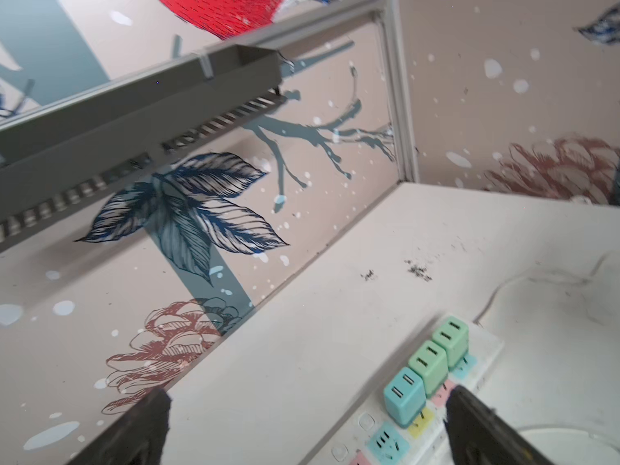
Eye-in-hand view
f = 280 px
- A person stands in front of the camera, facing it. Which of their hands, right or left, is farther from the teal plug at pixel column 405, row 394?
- right
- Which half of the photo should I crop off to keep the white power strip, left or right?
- left
